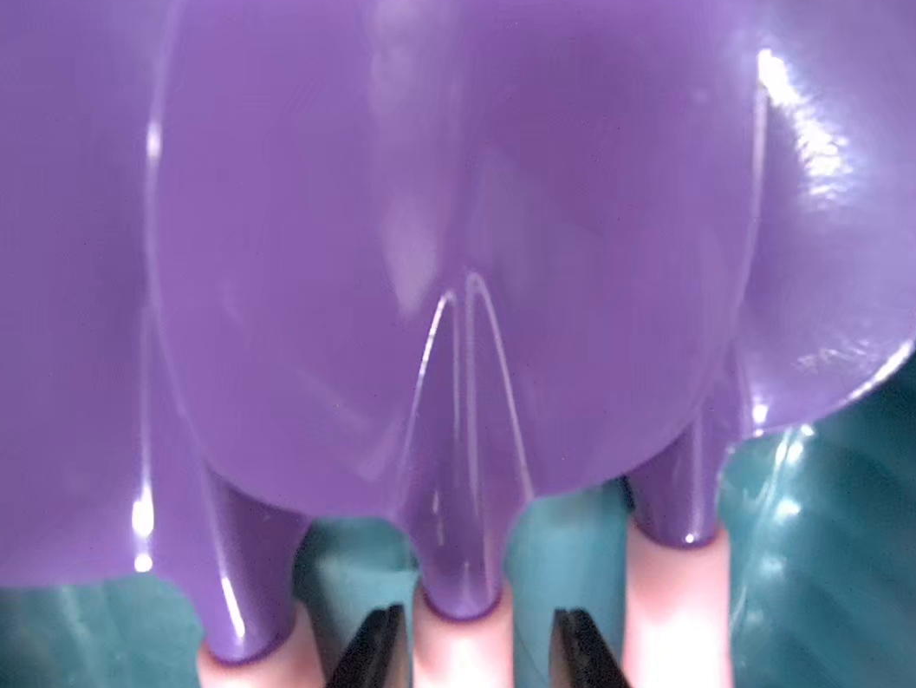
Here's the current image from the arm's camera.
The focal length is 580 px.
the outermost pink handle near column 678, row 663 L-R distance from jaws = right by 0.031 m
